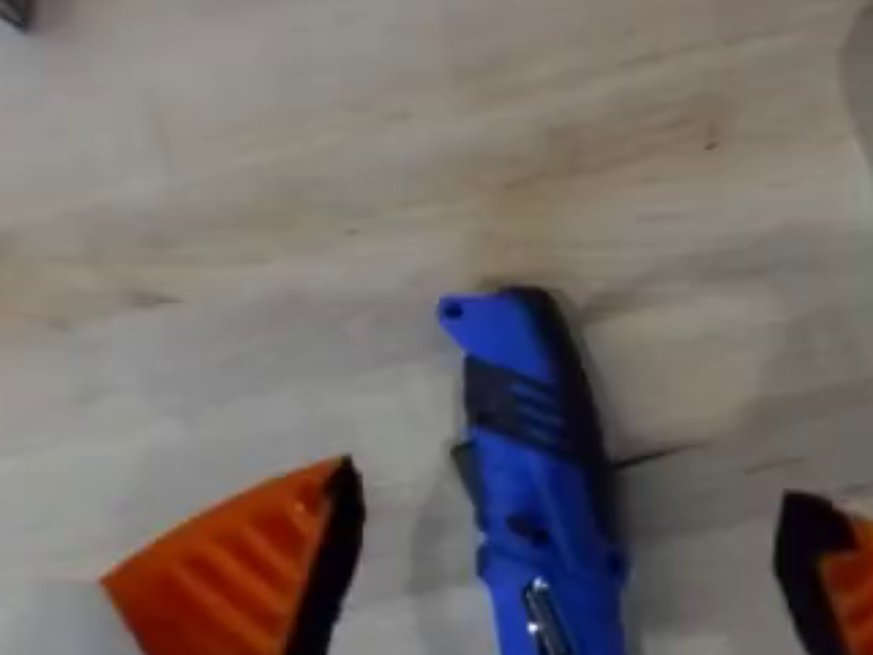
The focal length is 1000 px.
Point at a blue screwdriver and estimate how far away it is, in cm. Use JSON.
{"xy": [533, 462], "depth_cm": 35.8}
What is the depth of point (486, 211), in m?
0.395
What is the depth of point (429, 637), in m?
0.399
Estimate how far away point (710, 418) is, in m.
0.391
